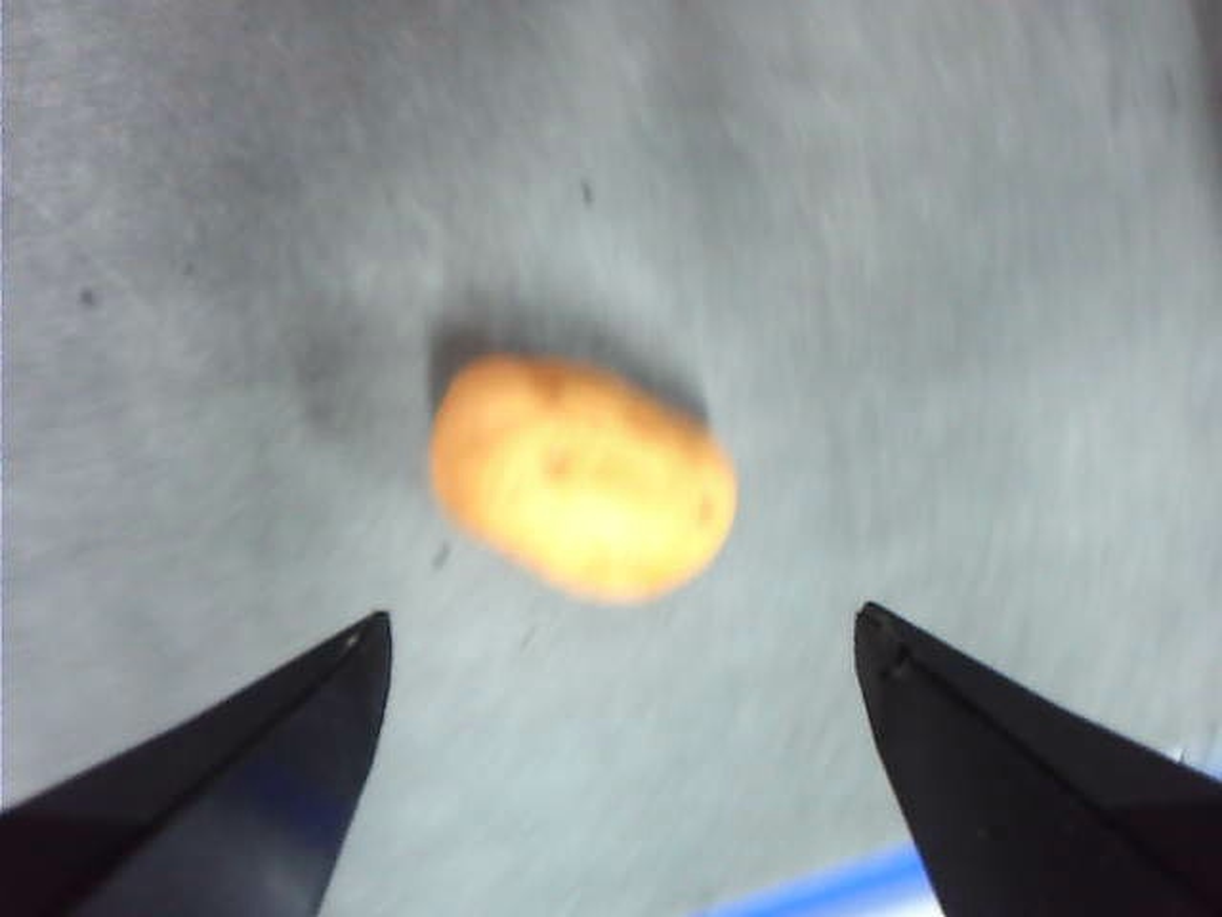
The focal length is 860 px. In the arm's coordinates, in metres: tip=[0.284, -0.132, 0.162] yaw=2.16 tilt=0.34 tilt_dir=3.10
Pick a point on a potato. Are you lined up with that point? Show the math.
Potato: pixel (562, 467)
Spot straight below the gripper: (549, 532)
Gap right in the image: about 0.003 m
Gap up in the image: about 0.017 m
Image right, in the arm's axes = (cos(yaw), sin(yaw)) = (cos(2.16), sin(2.16)) = (-0.556, 0.831)
Image up, in the arm's axes = (-sin(yaw), cos(yaw)) = (-0.831, -0.556)
Move = gap right * image right + gap up * image up = 0.003 * (-0.556, 0.831) + 0.017 * (-0.831, -0.556) = (-0.016, -0.007) m
Target = tip + move = (0.284, -0.132) + (-0.016, -0.007) = (0.268, -0.139) m
Distance to move = sqrt((-0.016)^2 + (-0.007)^2) = 0.017 m
Lined up (within 0.02 m)? 0.017 < 0.02, so yes
